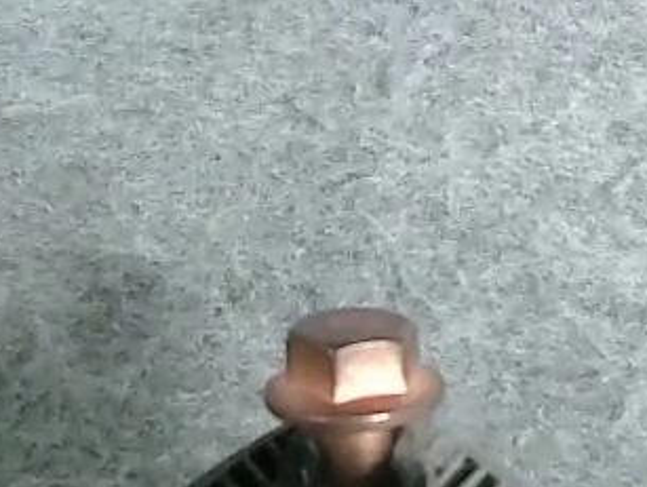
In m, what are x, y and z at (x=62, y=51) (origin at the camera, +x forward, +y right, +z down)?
(0.242, -0.064, -0.047)

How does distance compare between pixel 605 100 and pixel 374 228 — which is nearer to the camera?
pixel 374 228

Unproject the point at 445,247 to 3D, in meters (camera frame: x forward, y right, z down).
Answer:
(0.224, 0.029, 0.001)

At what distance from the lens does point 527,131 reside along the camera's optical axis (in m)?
0.246

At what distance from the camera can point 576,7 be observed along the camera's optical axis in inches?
10.79

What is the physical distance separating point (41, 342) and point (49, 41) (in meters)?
0.083

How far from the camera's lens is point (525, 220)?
0.757 ft

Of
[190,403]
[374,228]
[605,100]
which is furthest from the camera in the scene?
[605,100]

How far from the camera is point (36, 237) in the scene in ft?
0.700

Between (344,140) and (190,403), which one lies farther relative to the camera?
(344,140)

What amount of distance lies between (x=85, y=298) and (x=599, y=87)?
146mm

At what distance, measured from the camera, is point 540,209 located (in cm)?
23.3

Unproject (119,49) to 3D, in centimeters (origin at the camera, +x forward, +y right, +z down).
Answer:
(24.5, -5.1, -4.8)

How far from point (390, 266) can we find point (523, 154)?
0.166 ft

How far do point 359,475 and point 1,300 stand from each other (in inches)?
4.36

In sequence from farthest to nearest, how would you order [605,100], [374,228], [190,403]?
[605,100], [374,228], [190,403]

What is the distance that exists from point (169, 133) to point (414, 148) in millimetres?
60

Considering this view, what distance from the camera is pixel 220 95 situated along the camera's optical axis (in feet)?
0.788

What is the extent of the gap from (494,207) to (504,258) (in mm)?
15

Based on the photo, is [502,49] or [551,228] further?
[502,49]

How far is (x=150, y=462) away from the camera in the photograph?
189 millimetres

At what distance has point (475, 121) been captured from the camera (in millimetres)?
246

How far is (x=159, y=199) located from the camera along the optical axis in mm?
222
